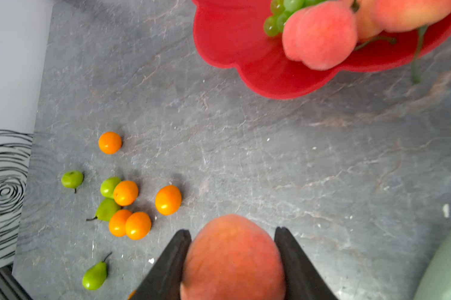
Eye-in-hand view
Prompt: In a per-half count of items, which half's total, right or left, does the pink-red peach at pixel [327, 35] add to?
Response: Right

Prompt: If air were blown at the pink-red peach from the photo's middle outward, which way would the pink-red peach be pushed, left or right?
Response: Right

